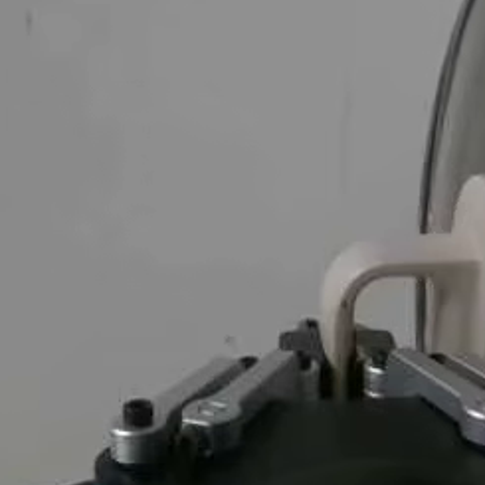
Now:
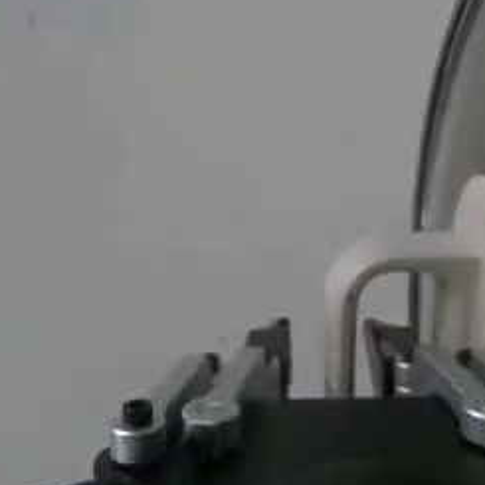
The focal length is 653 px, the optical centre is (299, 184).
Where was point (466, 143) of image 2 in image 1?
[470, 143]
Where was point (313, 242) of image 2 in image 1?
[318, 241]
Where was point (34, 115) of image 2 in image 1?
[35, 117]
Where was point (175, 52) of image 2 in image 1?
[176, 52]
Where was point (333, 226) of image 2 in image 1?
[338, 225]
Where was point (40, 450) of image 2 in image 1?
[47, 453]
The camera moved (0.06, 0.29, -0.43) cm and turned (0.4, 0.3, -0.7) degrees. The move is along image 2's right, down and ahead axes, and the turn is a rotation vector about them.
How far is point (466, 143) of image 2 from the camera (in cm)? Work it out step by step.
Match in image 1: (470, 143)
Lens distortion: small
Without the rotation = (470, 143) rotated by (-0.4, -0.3, 0.7) degrees = (467, 150)
Shift in y = 150 - 143 = 7 px, too small to triangulate
Depth by eye ~ 29.3 cm
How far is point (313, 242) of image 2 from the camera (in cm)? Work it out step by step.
Match in image 1: (318, 241)
Lens distortion: small
Without the rotation = (318, 241) rotated by (-0.4, -0.3, 0.7) degrees = (314, 246)
Shift in y = 246 - 242 = 4 px, too small to triangulate
Depth by eye ~ 46.9 cm
